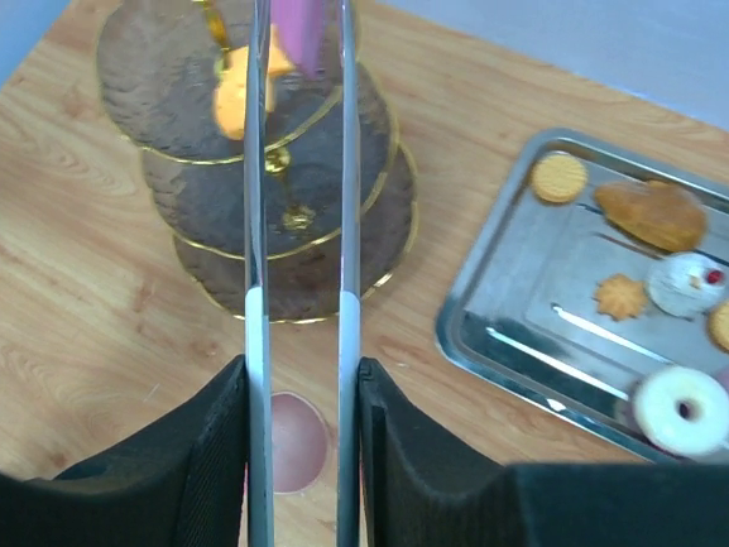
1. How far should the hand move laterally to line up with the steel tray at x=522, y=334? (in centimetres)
About 17.7 cm to the right.
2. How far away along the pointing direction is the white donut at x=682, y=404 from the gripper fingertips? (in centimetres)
The white donut at x=682, y=404 is 13.6 cm ahead.
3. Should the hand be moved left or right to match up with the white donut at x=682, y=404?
The white donut at x=682, y=404? right.
